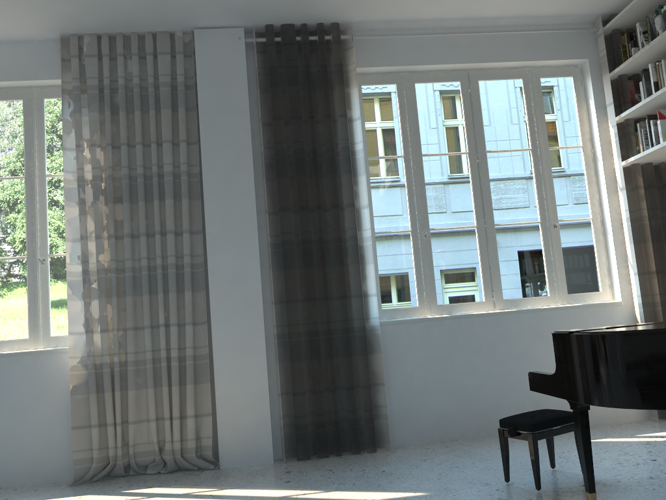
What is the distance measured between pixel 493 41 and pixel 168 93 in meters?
2.62

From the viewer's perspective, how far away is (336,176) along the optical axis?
431 cm

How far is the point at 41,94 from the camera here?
4.41 meters

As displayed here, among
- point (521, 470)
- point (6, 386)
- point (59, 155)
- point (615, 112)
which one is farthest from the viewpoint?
point (615, 112)

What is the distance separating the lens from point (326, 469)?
148 inches

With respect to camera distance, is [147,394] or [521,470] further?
[147,394]

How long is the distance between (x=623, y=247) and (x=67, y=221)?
4243 millimetres

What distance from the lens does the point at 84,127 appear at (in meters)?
4.28

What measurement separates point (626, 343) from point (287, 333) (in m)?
2.51

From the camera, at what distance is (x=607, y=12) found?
464 centimetres

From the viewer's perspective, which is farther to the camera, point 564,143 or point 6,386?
point 564,143

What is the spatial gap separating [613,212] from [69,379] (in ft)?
14.0

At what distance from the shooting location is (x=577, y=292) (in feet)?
15.2

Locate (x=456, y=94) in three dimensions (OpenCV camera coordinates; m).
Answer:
(1.01, -1.34, 4.72)

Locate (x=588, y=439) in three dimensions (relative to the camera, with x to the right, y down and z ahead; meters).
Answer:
(1.13, 0.80, 2.55)

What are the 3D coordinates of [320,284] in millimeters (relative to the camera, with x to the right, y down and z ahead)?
(-94, 204, 4283)

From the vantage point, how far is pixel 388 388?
4.29 meters

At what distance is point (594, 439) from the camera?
12.9 ft

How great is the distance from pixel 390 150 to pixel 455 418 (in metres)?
2.13

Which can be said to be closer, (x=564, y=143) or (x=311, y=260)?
(x=311, y=260)

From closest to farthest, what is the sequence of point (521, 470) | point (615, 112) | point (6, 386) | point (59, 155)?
point (521, 470) < point (6, 386) < point (59, 155) < point (615, 112)

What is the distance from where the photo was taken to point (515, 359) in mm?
4403

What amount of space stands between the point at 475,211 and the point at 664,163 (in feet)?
5.01
